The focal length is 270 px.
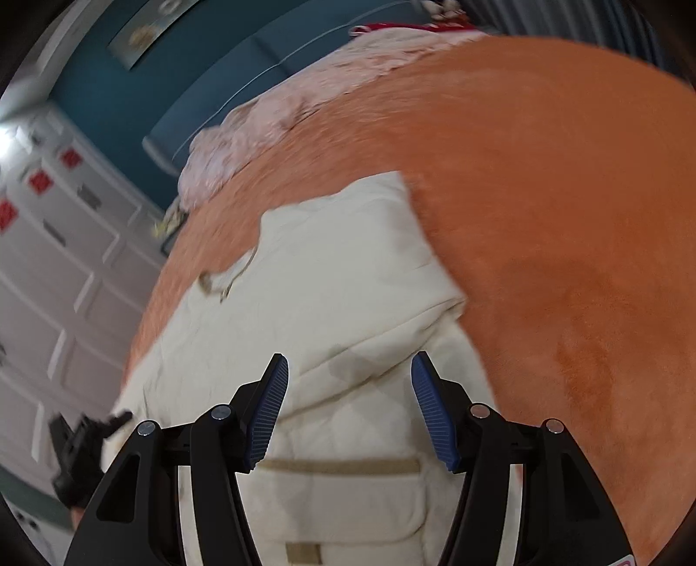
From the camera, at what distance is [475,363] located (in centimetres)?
13.5

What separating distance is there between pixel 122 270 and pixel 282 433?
172.0 centimetres

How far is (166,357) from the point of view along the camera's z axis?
1.198 feet

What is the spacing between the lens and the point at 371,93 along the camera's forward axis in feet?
2.215

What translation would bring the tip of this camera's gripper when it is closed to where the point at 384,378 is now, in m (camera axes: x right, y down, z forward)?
(0.019, 0.012, 0.019)

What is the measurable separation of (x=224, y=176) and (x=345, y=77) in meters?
0.698

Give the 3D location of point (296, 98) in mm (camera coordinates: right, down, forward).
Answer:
(-227, -829, 920)

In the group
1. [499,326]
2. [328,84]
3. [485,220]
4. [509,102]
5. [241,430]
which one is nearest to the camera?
[241,430]

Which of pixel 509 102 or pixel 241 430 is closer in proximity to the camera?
pixel 241 430

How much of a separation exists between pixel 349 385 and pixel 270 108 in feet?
4.074

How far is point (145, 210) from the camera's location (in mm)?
1553

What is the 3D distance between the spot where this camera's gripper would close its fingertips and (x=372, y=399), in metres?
0.029

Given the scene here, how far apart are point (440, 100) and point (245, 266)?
0.448 meters

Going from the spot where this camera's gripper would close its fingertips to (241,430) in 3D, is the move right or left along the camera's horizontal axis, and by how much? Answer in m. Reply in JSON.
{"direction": "left", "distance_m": 0.034}

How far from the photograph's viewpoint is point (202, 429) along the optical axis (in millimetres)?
64

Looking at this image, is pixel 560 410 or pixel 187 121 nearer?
pixel 560 410

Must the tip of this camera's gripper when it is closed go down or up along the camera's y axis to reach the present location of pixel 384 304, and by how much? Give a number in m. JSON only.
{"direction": "up", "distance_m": 0.029}

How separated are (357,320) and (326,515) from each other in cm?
12.3

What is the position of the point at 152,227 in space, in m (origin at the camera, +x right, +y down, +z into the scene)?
(-1.468, -0.487, 1.580)

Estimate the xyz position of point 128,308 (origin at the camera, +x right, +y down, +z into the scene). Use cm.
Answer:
(-127.2, 8.4, 117.4)

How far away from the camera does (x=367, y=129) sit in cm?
46.7

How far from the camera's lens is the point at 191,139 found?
1.237 meters

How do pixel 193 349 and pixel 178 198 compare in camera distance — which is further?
pixel 178 198

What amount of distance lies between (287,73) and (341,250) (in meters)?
1.537

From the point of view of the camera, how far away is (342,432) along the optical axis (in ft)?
0.465

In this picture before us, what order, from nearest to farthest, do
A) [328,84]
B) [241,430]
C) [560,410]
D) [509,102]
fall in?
[241,430], [560,410], [509,102], [328,84]

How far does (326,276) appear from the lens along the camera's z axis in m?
0.222
